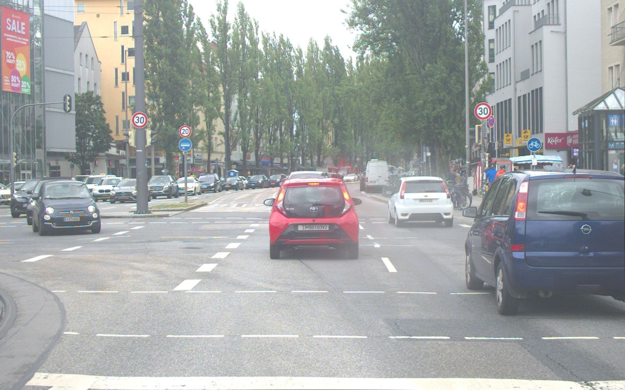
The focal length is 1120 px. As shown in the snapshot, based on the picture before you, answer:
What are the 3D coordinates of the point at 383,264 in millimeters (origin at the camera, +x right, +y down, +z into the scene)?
(1262, 1251, 19147)

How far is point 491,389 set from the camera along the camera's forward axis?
8.01m

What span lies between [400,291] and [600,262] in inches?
156

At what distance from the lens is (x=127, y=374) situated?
28.0ft

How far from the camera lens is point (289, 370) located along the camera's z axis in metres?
8.78

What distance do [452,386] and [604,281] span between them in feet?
12.3

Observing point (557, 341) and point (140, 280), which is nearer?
point (557, 341)

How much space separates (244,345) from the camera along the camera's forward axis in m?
10.1

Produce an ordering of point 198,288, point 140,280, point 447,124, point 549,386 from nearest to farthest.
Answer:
point 549,386, point 198,288, point 140,280, point 447,124

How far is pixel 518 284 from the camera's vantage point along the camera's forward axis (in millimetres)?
11816

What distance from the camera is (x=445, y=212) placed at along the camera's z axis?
102 ft

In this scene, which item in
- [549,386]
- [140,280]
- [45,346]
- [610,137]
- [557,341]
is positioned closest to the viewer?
[549,386]

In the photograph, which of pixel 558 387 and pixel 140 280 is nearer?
pixel 558 387

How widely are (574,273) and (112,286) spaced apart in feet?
22.6

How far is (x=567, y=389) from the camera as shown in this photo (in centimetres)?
815

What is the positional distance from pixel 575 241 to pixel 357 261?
8608 millimetres

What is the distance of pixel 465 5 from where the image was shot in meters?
78.5

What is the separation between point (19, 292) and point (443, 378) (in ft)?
27.0

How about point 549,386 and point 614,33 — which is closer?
point 549,386

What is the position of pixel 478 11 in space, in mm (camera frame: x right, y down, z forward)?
(11993, -12728, 79553)

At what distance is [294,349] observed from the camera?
32.3 ft

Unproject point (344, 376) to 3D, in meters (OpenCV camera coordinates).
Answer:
(0.26, 1.41, 8.51)

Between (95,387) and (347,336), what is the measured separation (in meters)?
3.27
